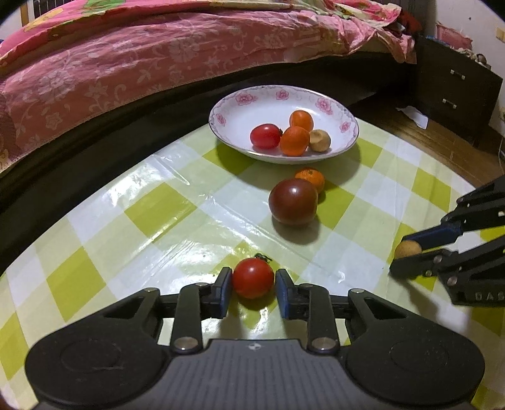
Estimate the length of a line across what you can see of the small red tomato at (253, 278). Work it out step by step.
Actual span ≈ 2.7 cm
Edges: (250, 257), (256, 298)
Span in the image = √((256 - 250)² + (298 - 257)²) = 41 px
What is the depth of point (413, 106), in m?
1.047
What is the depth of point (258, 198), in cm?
22.7
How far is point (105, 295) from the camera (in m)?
0.157
